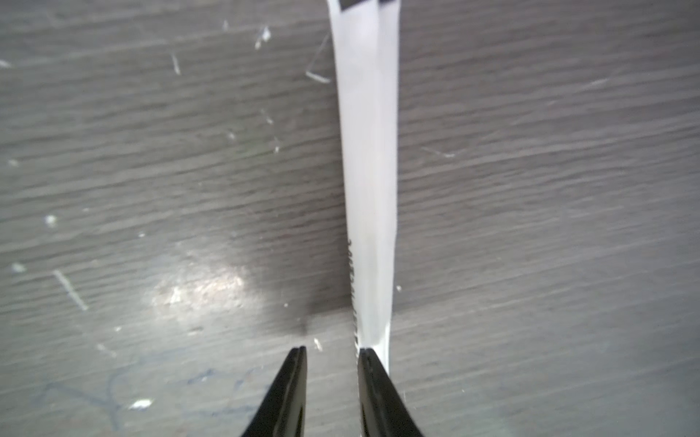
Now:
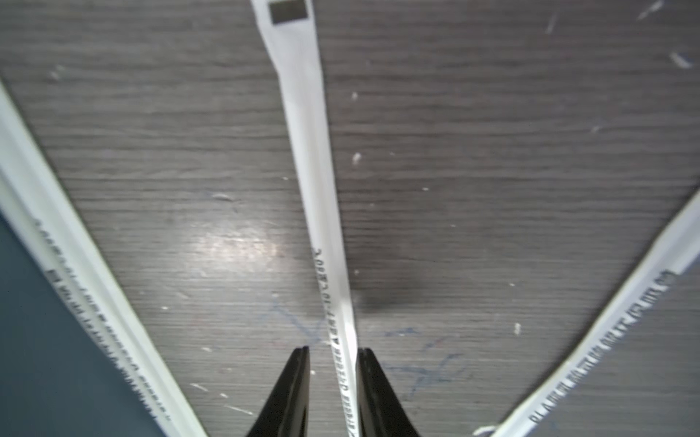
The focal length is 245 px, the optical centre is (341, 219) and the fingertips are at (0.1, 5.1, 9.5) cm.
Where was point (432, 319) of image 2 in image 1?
[227, 356]
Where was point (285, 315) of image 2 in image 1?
[64, 390]
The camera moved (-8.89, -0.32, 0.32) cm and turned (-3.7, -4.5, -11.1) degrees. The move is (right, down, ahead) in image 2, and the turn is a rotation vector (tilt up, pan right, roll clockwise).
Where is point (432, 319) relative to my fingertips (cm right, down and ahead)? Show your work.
In image 1: (227, 356)
Lens distortion: small
Without the rotation = (227, 356) rotated by (3.7, 4.5, 11.1) degrees = (232, 311)
Shift in x = 232 - 432 = -200 px
Pixels from centre = 232 - 341 = -109 px
Depth = (focal length * move right - pixels from centre * move ahead) / shift = (245 * (-8.89) - (-109) * 0.32) / (-200) = (-2178.05 - (-34.88)) / (-200) = -2143.17 / (-200) = 10.7 cm
Right of the camera ~ 4.1 cm
Down from the camera ~ 4.1 cm
Offset = (right, down, depth) - fingertips = (4.1, 4.1, 10.7) - (0.1, 5.1, 9.5) = (4.0, -1.0, 1.2) cm
Would the fingertips close on that exact spot? no
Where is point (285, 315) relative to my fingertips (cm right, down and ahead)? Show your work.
In image 1: (64, 390)
Lens distortion: small
Without the rotation = (64, 390) rotated by (3.7, 4.5, 11.1) degrees = (90, 308)
Shift in x = 90 - 285 = -195 px
Pixels from centre = 90 - 341 = -251 px
Depth = (focal length * move right - pixels from centre * move ahead) / shift = (245 * (-8.89) - (-251) * 0.32) / (-195) = (-2178.05 - (-80.32)) / (-195) = -2097.73 / (-195) = 10.8 cm
Right of the camera ~ -2.5 cm
Down from the camera ~ 3.9 cm
Offset = (right, down, depth) - fingertips = (-2.5, 3.9, 10.8) - (0.1, 5.1, 9.5) = (-2.6, -1.2, 1.3) cm
Would the fingertips close on that exact spot? no
